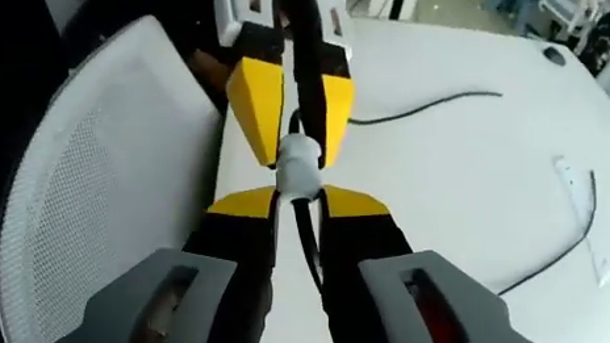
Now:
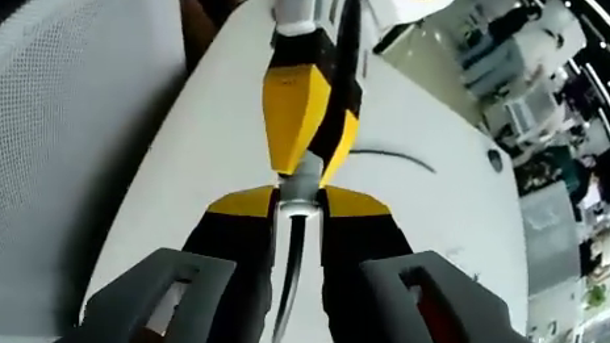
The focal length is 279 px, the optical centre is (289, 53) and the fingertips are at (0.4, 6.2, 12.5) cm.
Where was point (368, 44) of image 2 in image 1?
[335, 3]
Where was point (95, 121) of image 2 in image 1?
[153, 190]
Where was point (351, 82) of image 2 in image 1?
[320, 46]
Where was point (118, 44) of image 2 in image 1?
[144, 117]
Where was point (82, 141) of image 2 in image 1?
[148, 211]
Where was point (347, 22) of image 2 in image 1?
out of view
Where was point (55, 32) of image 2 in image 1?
[83, 129]
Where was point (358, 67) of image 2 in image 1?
[324, 29]
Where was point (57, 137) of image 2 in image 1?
[122, 216]
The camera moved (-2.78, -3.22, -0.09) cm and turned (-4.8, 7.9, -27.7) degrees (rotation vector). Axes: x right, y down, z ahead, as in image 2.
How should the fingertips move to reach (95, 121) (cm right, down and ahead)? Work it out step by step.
In image 1: (153, 190)
Lens distortion: too large to triangulate
Estimated depth ≈ 23.7 cm
Right of the camera ≈ -20.6 cm
Down from the camera ≈ 7.2 cm
From the fingertips = (right, down, depth) - fingertips = (-20.6, 7.2, 23.7) - (0.4, 6.2, 12.5) = (-21.0, 1.0, 11.2) cm
Between the fingers? no
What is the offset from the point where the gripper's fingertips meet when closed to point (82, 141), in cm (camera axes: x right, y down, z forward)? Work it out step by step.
In image 1: (148, 211)
Lens distortion: significant, but it mostly cancels in the depth
Without the rotation = (148, 211) rotated by (4.8, -7.9, 27.7) degrees = (45, 99)
Shift in y = 99 - 141 = -42 px
Pixels from centre = 99 - 53 = 46 px
Depth = (focal length * move down - pixels from centre * move ahead) / shift = (279 * (-3.22) - 46 * (-0.09)) / (-42) = (-898.38 - (-4.14)) / (-42) = -894.24 / (-42) = 21.3 cm
Right of the camera ≈ -20.9 cm
Down from the camera ≈ 8.8 cm
From the fingertips = (right, down, depth) - fingertips = (-20.9, 8.8, 21.3) - (0.4, 6.2, 12.5) = (-21.3, 2.6, 8.8) cm
Between the fingers? no
